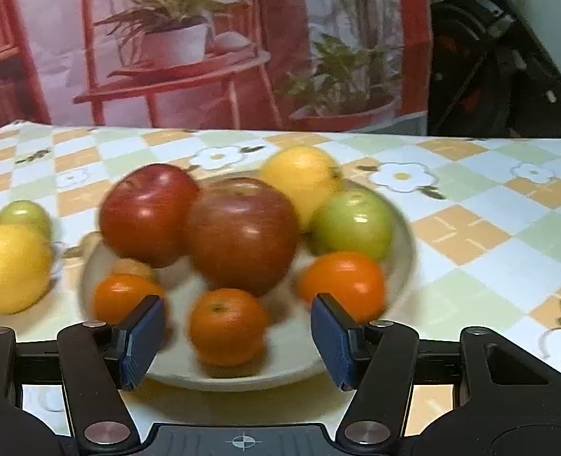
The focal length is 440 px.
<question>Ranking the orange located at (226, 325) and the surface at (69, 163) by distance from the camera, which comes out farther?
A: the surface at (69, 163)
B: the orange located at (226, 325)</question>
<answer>A</answer>
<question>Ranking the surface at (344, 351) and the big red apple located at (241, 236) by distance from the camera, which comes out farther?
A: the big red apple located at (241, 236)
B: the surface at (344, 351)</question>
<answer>A</answer>
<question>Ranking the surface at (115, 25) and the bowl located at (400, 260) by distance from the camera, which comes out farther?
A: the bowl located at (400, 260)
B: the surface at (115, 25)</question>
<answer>B</answer>
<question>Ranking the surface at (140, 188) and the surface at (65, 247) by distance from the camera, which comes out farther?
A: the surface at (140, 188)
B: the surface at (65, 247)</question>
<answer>B</answer>
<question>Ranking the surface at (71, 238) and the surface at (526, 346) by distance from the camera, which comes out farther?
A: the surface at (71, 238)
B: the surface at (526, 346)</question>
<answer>A</answer>
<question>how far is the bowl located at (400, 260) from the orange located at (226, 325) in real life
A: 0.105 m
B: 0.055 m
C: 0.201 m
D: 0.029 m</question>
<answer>A</answer>
